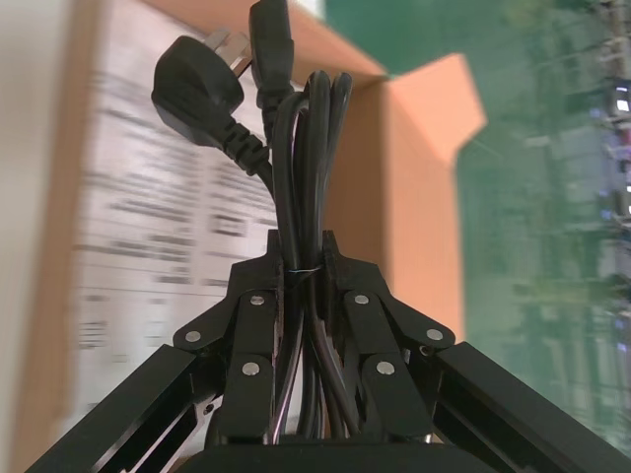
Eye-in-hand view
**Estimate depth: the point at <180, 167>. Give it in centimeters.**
24.1 cm

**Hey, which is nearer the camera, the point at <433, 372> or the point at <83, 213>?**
The point at <433, 372>

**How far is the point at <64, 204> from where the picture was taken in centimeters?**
18.8 cm

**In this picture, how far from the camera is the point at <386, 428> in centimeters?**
7.2 cm

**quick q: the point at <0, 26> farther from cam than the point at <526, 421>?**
Yes

